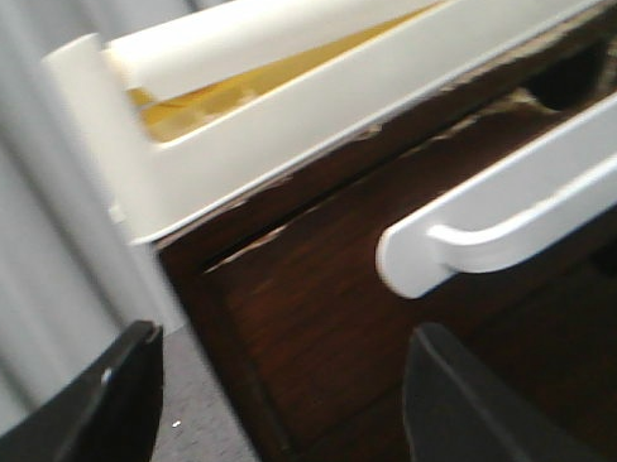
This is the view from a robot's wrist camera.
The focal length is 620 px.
Q: is pixel 579,316 more distant from the lens than pixel 272,162
A: yes
